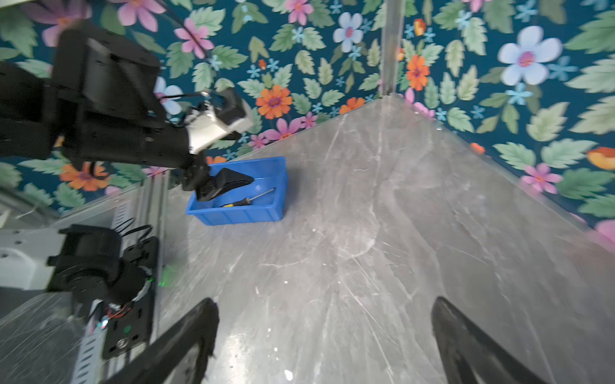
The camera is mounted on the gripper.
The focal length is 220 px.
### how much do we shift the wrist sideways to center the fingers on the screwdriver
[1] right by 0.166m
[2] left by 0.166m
[2] left by 0.166m

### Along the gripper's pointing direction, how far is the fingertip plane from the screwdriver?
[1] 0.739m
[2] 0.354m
[2] 0.354m

